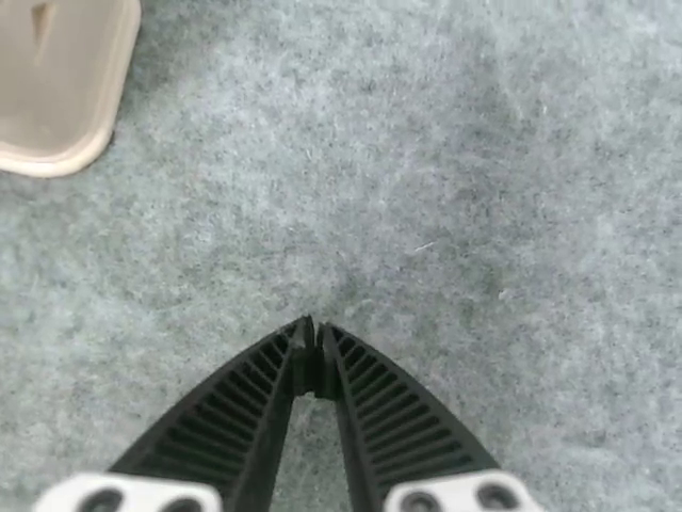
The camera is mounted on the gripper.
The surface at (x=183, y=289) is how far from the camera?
0.146 m

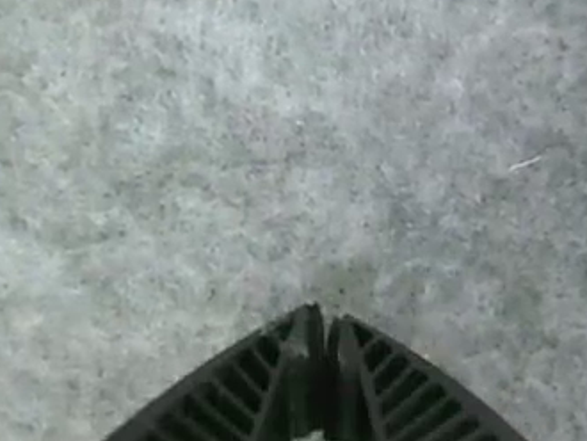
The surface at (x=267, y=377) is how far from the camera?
0.114 m

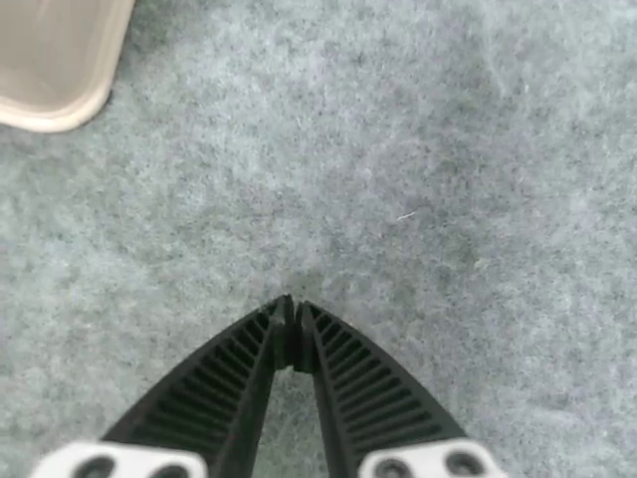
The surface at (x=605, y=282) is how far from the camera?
0.170 m

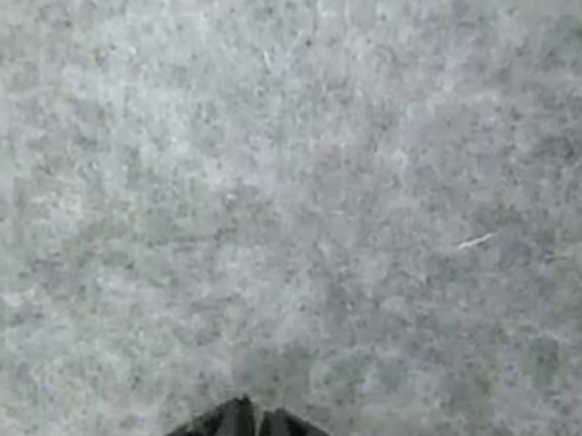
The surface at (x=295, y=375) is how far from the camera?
0.146 m

